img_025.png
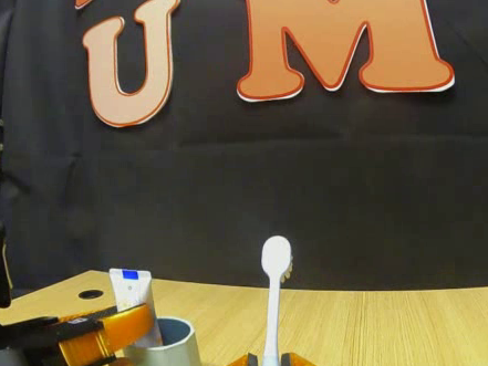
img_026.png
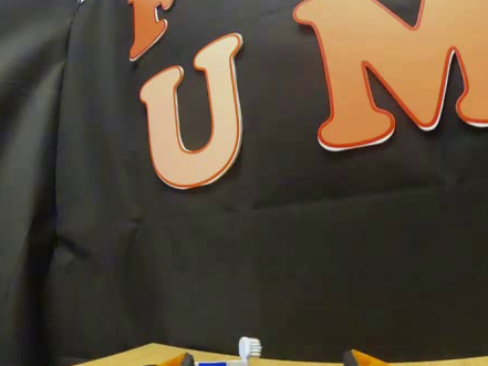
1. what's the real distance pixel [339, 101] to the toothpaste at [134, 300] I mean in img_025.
My estimate is 46.9 centimetres.
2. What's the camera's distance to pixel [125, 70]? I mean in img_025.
Around 75.7 centimetres.
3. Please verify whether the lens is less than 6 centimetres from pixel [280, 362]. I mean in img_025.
No
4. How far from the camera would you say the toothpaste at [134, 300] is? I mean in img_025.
It's 27.0 centimetres away.
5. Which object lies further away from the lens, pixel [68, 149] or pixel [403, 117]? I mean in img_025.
Pixel [68, 149] is more distant.
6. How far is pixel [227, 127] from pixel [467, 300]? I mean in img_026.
Around 54.2 centimetres, point to point.
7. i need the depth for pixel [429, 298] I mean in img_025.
The camera is 51.7 centimetres from pixel [429, 298].
